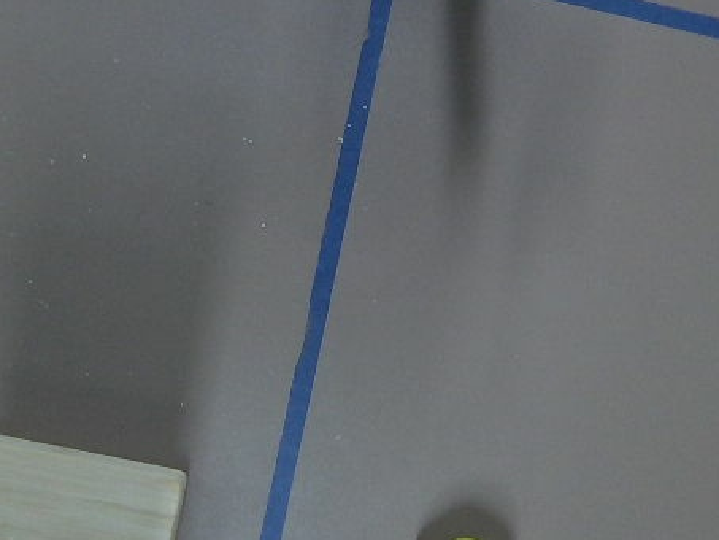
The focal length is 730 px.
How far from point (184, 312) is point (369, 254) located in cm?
9.3

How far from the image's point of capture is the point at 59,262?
1.156 ft

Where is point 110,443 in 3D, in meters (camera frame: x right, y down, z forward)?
(-0.119, 0.083, 0.355)

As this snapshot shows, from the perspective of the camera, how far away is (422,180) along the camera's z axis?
0.360 m

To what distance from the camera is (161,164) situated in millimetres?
354

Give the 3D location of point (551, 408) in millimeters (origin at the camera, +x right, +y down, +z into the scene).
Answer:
(96, 69, 365)

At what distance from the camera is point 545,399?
1.197ft

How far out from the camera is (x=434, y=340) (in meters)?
0.362

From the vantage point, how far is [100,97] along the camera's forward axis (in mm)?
351

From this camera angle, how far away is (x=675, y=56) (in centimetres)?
36.5

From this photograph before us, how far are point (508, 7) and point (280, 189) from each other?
5.69 inches

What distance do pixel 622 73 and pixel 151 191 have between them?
0.785 feet

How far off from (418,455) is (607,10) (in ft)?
0.786

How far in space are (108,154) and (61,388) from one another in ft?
0.373

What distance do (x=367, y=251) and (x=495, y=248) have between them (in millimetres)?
64

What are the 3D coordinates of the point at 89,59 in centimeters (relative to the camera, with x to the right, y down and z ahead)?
(-12.9, -10.0, 35.1)

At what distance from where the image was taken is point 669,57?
14.35 inches

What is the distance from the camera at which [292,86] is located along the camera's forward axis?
356mm
